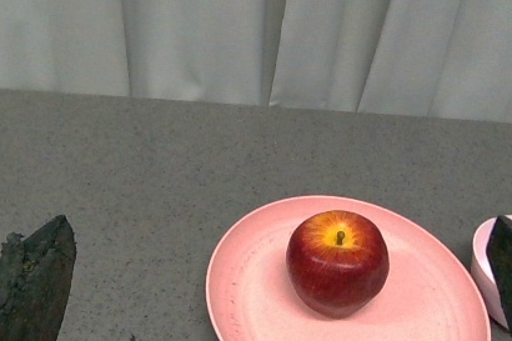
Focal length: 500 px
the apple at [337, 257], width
8.1 cm

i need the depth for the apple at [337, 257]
37.3 cm

